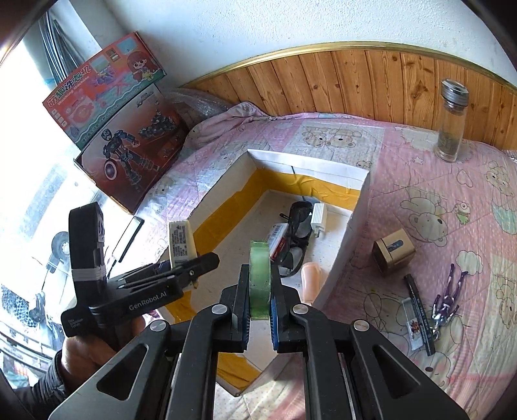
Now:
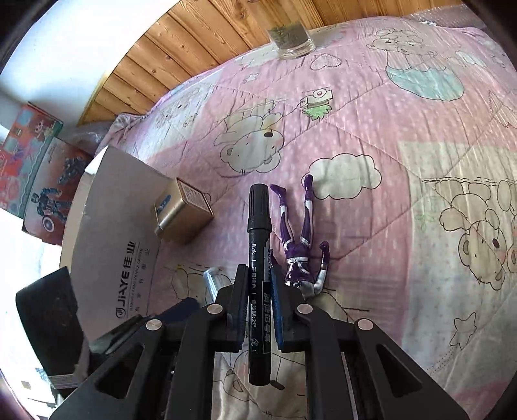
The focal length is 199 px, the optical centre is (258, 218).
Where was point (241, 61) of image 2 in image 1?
[401, 133]
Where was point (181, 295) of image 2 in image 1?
[371, 314]
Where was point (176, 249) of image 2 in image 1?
[369, 277]
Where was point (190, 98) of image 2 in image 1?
[352, 137]
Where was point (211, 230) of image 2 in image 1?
[405, 271]
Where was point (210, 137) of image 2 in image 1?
[395, 197]
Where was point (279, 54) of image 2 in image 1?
[434, 149]
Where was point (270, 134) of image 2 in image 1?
[441, 221]
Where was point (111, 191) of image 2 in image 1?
[359, 213]
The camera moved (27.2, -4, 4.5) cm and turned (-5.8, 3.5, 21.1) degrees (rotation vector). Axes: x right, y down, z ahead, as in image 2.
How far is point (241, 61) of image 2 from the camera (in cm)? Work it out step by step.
Match in image 1: (401, 133)
Lens distortion: too large to triangulate
Depth: about 32.2 cm
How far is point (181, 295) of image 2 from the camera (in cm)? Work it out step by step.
Match in image 1: (371, 314)
Lens distortion: too large to triangulate
Depth: about 20.4 cm
